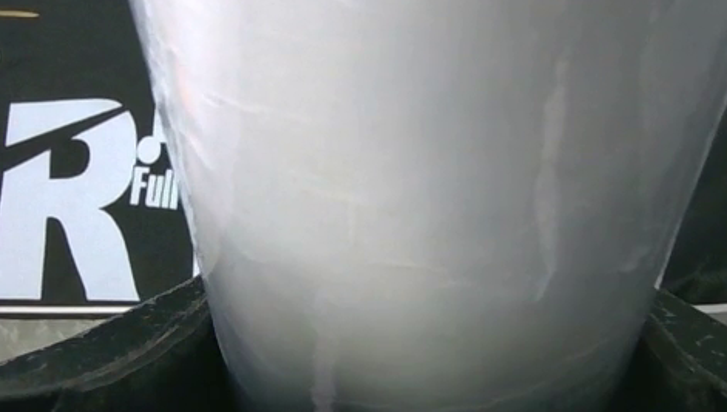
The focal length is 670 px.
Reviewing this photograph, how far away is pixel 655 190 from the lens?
0.064 m

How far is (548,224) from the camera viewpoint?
2.45 inches

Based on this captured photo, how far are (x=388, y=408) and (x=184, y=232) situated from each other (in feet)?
0.877

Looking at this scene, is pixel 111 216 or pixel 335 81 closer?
pixel 335 81

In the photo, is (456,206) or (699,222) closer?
(456,206)

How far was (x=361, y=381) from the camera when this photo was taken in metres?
0.077

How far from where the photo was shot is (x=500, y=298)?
0.220 ft

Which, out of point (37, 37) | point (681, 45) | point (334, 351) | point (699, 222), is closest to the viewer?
point (681, 45)

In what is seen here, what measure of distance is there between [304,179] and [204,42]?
0.015m

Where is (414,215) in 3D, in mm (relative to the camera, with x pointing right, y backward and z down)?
(5, -62, 1)

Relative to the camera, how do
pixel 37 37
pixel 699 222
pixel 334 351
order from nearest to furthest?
pixel 334 351
pixel 699 222
pixel 37 37

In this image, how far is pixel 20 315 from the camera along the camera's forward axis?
0.366 meters

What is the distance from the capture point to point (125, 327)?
9.6 cm

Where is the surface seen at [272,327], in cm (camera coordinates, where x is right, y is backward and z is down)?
(-1.0, -7.9, 1.4)

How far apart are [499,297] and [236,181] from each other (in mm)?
28

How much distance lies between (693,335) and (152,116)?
0.999 feet

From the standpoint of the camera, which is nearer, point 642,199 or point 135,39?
point 642,199

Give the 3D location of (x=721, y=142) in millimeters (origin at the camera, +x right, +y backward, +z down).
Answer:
(138, -239, -24)

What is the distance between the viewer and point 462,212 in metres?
0.061

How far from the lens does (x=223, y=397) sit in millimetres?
107

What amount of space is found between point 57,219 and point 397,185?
1.104ft

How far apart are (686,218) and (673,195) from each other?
201mm

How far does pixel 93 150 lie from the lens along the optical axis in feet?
1.165
